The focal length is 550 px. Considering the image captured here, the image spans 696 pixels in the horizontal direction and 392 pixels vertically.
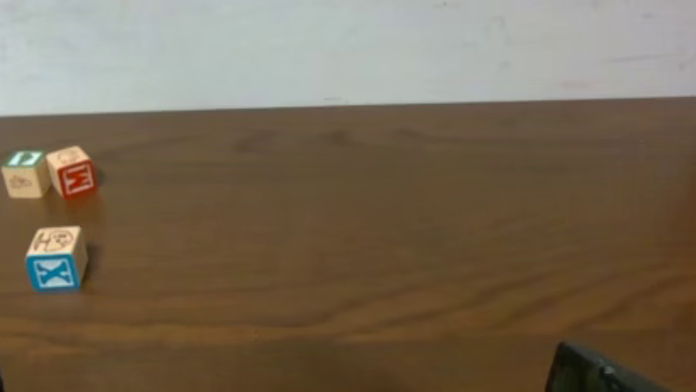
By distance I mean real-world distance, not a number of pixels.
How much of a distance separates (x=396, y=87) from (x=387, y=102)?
0.064 ft

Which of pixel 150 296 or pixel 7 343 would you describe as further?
pixel 150 296

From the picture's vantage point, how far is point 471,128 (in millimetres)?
590

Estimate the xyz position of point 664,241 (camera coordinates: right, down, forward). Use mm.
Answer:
(229, 34, 442)

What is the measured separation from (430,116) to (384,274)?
0.899ft

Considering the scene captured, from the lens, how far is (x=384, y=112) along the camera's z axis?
0.607 m

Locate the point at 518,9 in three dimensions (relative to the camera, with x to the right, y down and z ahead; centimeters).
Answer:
(17.3, -19.3, 59.8)

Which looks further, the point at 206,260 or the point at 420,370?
the point at 206,260

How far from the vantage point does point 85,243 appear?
38.1 cm

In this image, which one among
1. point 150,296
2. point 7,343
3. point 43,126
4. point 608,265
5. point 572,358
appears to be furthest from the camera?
point 43,126

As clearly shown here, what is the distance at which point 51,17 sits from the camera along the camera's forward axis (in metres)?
0.505

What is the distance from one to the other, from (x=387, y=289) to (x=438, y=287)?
0.110ft

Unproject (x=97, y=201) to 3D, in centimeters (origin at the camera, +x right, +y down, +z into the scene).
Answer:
(-20.5, 0.4, 42.6)

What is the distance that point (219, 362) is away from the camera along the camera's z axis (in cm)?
30.5

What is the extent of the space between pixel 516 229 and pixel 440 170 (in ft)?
0.315

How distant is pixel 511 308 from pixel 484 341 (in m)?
0.038

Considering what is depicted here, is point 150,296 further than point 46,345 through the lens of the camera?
Yes

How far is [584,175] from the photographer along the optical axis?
51.7 centimetres

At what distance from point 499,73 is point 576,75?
0.087m

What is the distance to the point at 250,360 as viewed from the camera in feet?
1.007

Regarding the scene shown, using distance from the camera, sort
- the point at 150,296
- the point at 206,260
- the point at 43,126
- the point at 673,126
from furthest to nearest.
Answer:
the point at 673,126
the point at 43,126
the point at 206,260
the point at 150,296

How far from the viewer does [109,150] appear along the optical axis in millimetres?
498

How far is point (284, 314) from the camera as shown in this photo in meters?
0.341
